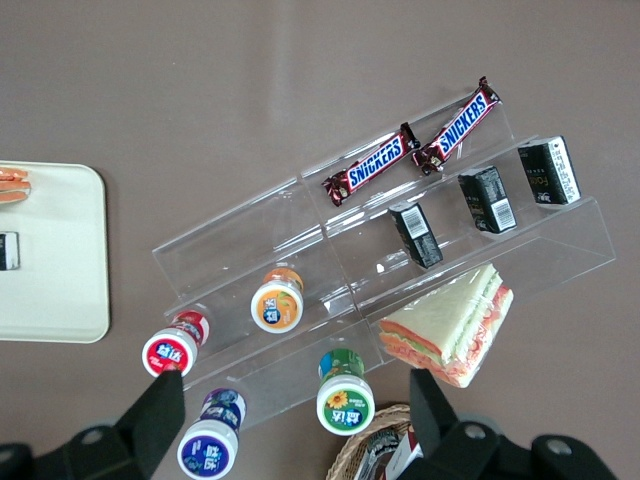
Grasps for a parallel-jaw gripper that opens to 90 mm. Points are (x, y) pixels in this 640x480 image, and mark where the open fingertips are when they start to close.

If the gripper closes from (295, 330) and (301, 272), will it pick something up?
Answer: Yes

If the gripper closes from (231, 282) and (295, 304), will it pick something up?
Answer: No

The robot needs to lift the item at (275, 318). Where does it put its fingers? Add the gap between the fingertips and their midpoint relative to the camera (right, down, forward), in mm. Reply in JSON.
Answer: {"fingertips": [[247, 289], [311, 310]], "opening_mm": 76, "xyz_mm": [-51, 67, 438]}

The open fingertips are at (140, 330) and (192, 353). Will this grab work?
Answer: No

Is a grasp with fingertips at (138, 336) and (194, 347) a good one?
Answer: No

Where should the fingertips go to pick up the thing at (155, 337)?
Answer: [[160, 309], [180, 368]]

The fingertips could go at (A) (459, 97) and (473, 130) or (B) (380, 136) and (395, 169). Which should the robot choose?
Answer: B

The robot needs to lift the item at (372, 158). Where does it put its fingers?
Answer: [[396, 122], [427, 179]]

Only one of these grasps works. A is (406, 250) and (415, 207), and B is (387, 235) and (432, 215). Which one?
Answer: B

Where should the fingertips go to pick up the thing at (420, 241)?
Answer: [[393, 242], [432, 223]]

